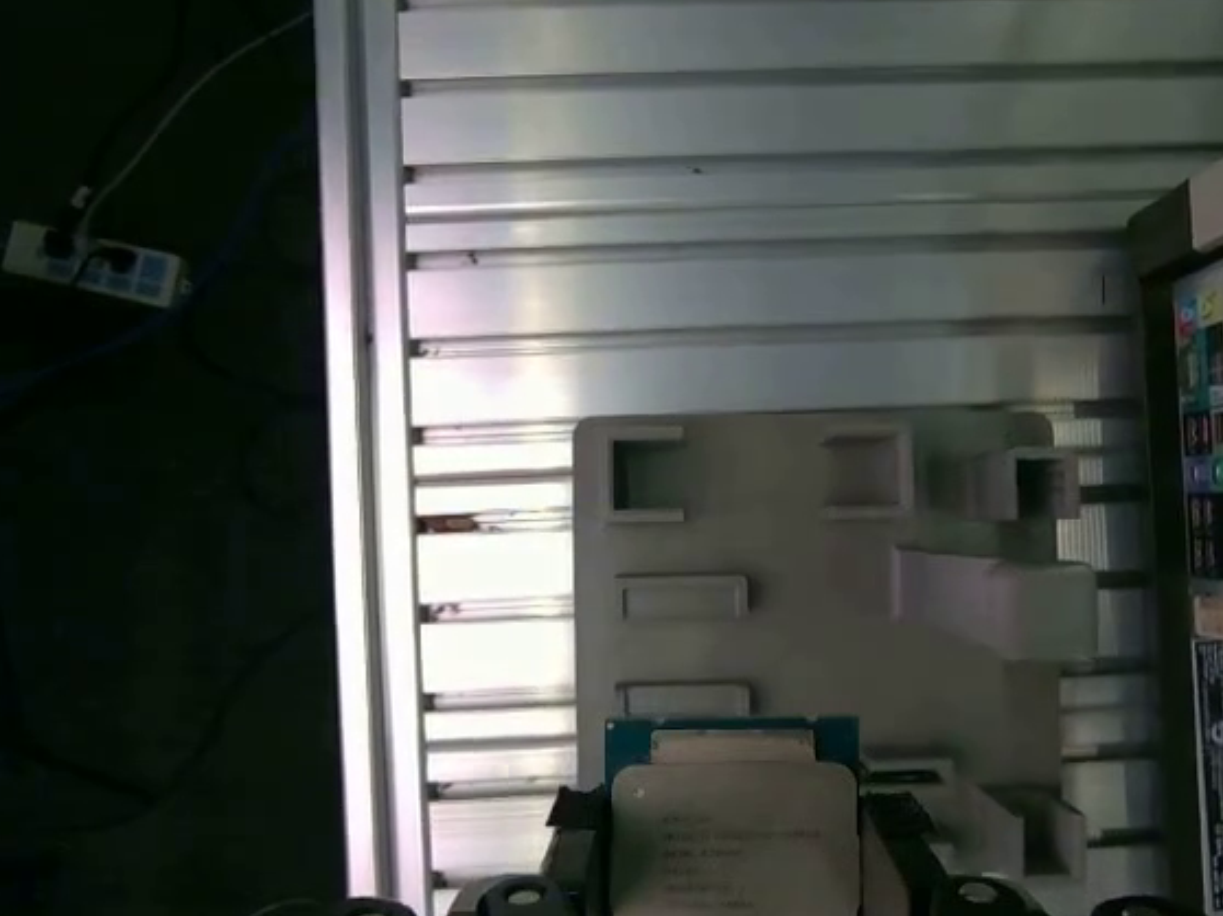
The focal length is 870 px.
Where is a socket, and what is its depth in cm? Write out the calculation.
Pixel: (154, 281)
Endpoints: (6, 244), (188, 285)
Span in pixels = √((188 - 6)² + (285 - 244)²) = 187 px
Physical span ≈ 24.7 cm
Depth = focal length · physical span / span in pixels = 870 · 24.7 / 187 = 114.9 cm
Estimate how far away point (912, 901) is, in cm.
11.4
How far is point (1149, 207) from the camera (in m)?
0.374
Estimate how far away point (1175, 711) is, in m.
0.382
